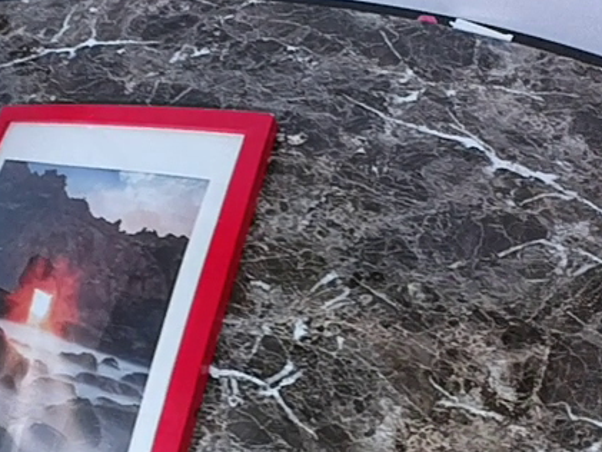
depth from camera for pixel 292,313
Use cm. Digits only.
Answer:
35.7
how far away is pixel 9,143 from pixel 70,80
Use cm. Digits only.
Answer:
10.1
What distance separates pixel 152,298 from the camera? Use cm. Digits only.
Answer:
36.7
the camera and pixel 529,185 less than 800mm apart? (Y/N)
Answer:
Y.
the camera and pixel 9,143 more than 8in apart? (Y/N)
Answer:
Y.
